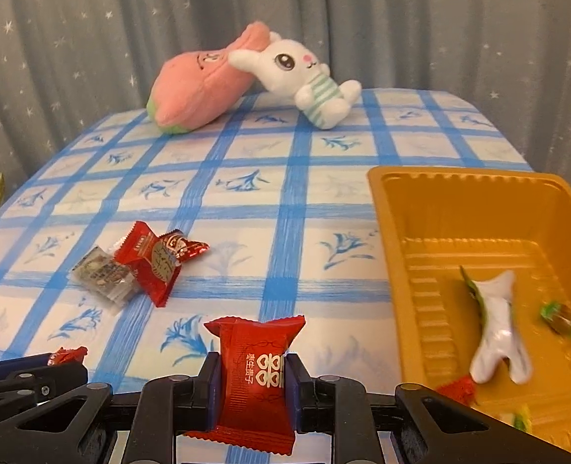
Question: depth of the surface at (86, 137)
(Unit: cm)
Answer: 68.8 centimeters

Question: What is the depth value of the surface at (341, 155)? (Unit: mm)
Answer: 486 millimeters

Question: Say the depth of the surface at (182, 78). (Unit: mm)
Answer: 538 millimeters

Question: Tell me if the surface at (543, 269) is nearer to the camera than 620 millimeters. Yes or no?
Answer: Yes

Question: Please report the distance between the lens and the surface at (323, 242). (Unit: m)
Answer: 0.354 meters

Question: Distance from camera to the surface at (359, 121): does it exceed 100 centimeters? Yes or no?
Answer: No

